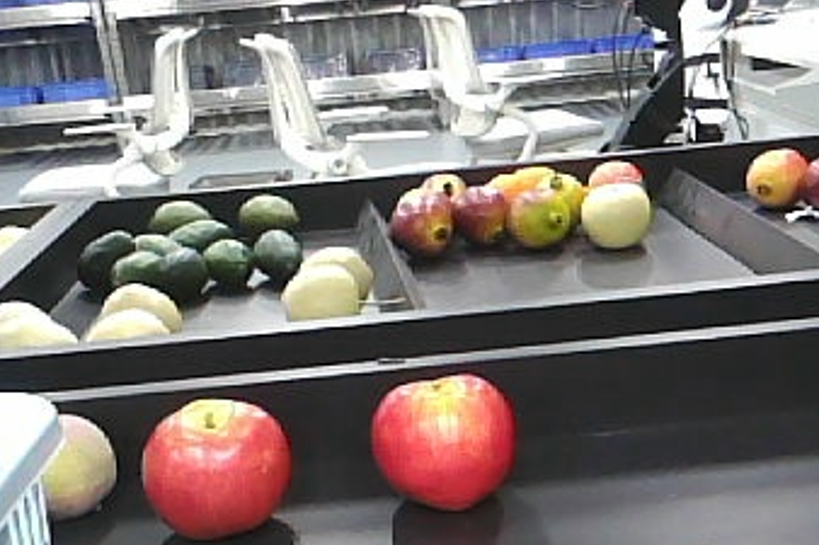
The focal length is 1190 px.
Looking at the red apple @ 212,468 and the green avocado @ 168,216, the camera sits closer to the red apple.
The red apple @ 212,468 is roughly 9.6cm across.
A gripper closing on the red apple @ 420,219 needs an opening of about 7.4cm.
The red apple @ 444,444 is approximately 9.5cm in width.
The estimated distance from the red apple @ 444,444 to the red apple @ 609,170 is 89.3cm.
